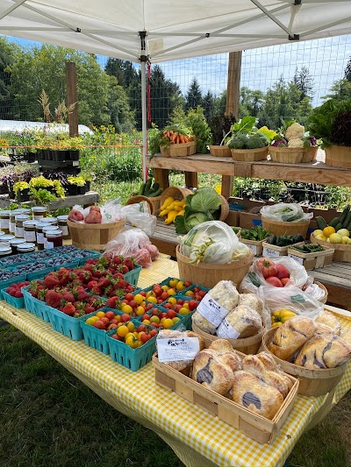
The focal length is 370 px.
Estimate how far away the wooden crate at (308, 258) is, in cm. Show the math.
Edges: (287, 254), (332, 261)
Actual size ~ 33.1 cm
Size in the image = sqrt((332 - 287)**2 + (261 - 254)**2) = 46 px
Distance from the camera = focal length * actual size / size in the image = 370 * 33.1 / 46 = 266.2 cm
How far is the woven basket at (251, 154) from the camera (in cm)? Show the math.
Edges: (231, 156), (268, 153)
Actual size ~ 33.4 cm
Size in the image = sqrt((268 - 231)**2 + (156 - 153)**2) = 37 px
Distance from the camera = focal length * actual size / size in the image = 370 * 33.4 / 37 = 334.0 cm
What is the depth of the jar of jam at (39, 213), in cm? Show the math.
Edges: (31, 211), (47, 211)
Actual size ~ 13.2 cm
Size in the image = 47 - 31 = 16 px
Distance from the camera = focal length * actual size / size in the image = 370 * 13.2 / 16 = 305.2 cm
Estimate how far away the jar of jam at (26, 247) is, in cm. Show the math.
Edges: (17, 247), (35, 247)
Actual size ~ 12.5 cm
Size in the image = 35 - 17 = 18 px
Distance from the camera = focal length * actual size / size in the image = 370 * 12.5 / 18 = 256.9 cm
